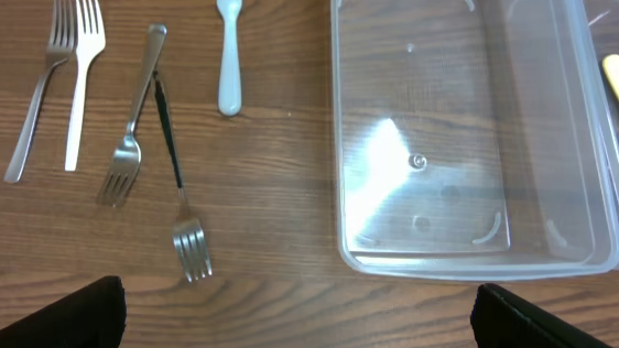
distance from camera to point (394, 97) (millimeters)? Just the number.
Answer:
355
What is the true 3D distance from point (126, 155) to point (394, 97) (millimeters)? Just the number.
Answer:
261
how far is point (39, 292) from point (449, 254) in real life
Use millimeters. Just the number.
Answer:
356
Tell me the distance from the viewpoint to point (32, 257). Use millimeters. Just the number.
Answer:
299
Let me know the depth of point (545, 183). Use millimeters. Just the number.
Answer:
345
